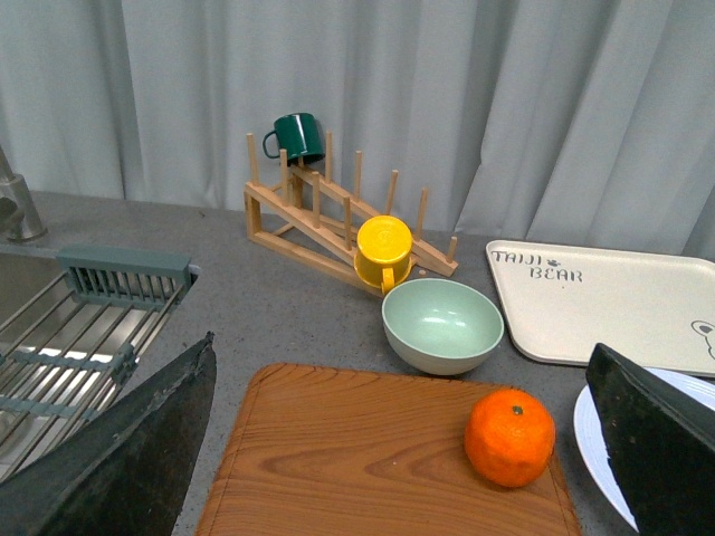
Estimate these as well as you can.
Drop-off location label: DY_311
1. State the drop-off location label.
The drop-off location label is DY_311.
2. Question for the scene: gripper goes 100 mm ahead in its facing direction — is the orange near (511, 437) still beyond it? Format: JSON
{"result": true}
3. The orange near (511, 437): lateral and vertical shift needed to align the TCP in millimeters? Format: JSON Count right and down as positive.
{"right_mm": 114, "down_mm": 225}
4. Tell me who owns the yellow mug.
I can't tell from the photo who owns the yellow mug.
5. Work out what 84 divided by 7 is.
84 divided by 7 is 12.
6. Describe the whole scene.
A grey countertop holds a brown wooden board with an orange fruit on it, a pale green bowl, a cream tray and part of a white plate. Behind them, a wooden rack holds a dark green mug and a yellow mug, with a grey curtain in the background. A metal rack sits over a sink on the left, and dark gripper fingers show at the lower edges.
